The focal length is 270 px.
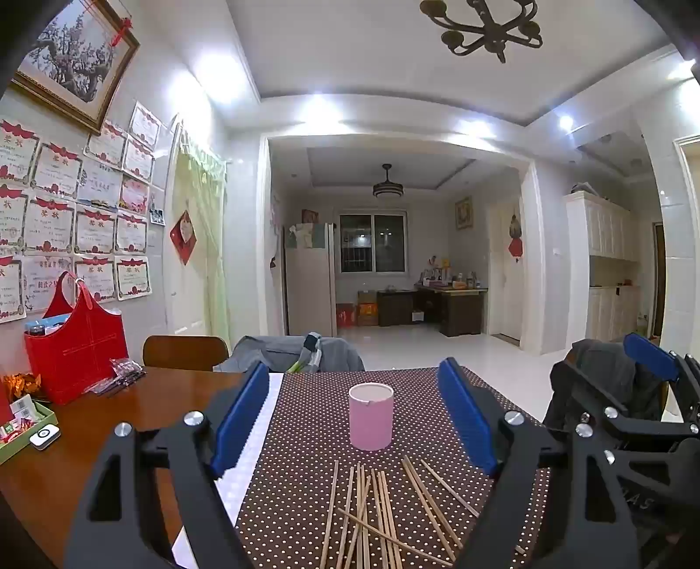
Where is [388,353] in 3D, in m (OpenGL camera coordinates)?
(0.448, -0.749, -3.243)

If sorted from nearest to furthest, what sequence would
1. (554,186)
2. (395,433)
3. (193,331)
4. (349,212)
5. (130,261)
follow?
(395,433)
(130,261)
(193,331)
(554,186)
(349,212)

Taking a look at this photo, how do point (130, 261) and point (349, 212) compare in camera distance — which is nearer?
point (130, 261)

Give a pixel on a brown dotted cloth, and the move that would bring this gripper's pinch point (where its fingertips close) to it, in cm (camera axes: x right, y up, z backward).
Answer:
(306, 416), offset (-10.1, -24.3, -42.3)

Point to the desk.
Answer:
(88, 459)

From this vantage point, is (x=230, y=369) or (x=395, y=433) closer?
(x=395, y=433)

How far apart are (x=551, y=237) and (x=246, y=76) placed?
11.501 ft

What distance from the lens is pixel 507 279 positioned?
3529mm

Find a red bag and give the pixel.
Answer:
[77,350]

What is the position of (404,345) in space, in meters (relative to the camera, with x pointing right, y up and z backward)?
(0.706, -0.718, -3.589)

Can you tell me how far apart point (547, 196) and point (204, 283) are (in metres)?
3.849

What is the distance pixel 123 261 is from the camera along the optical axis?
91.2 centimetres

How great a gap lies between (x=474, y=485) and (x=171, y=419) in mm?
627

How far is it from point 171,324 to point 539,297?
11.671 feet

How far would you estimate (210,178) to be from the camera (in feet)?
6.039

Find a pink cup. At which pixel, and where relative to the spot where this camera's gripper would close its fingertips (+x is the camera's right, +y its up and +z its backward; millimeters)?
(371, 416), offset (32, -174, -290)

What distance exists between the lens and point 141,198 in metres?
1.007

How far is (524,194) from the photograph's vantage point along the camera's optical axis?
2.699 metres

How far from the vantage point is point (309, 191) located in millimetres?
4718

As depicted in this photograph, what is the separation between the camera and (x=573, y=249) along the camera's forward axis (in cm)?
251.0

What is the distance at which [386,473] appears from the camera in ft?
1.182
